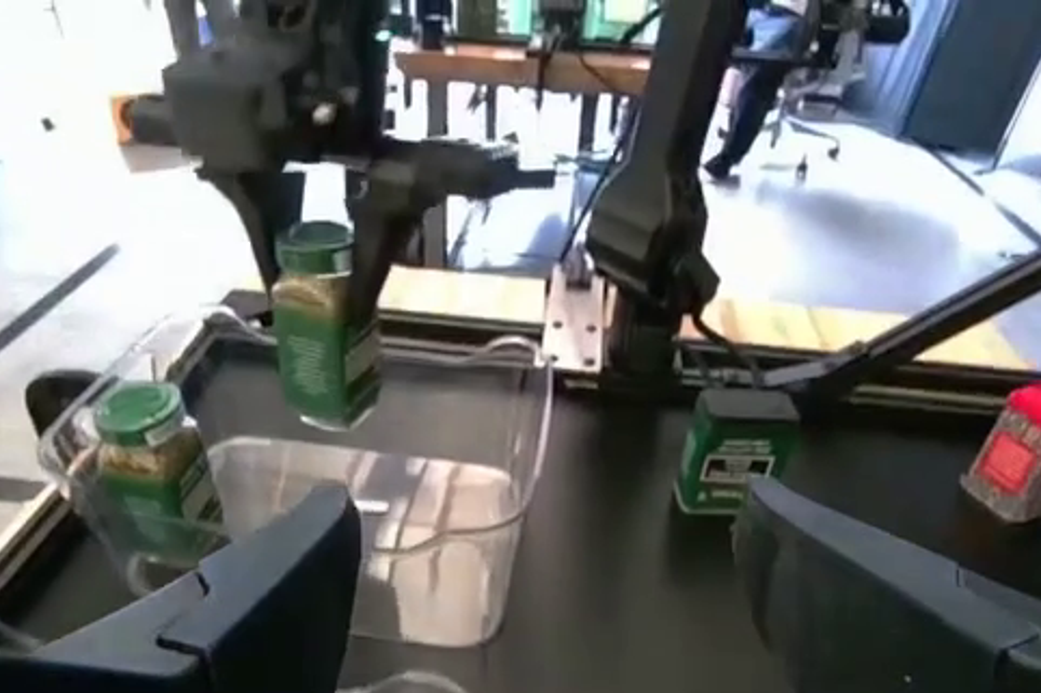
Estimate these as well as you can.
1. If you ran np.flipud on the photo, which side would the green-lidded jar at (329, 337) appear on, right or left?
left
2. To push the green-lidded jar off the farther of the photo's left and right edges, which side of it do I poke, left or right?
left
